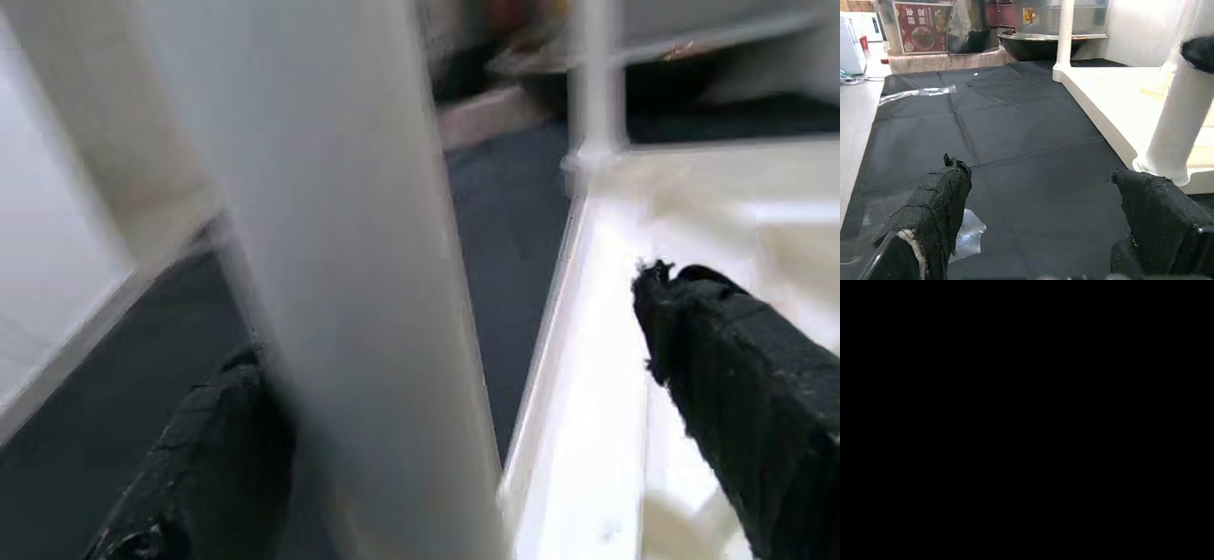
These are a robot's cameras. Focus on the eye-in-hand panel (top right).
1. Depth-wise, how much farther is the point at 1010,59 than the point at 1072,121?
About 53.8 cm.
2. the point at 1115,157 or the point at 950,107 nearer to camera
The point at 1115,157.
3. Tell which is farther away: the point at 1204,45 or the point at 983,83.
The point at 983,83.
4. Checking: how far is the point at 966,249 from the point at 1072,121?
About 28.1 cm.
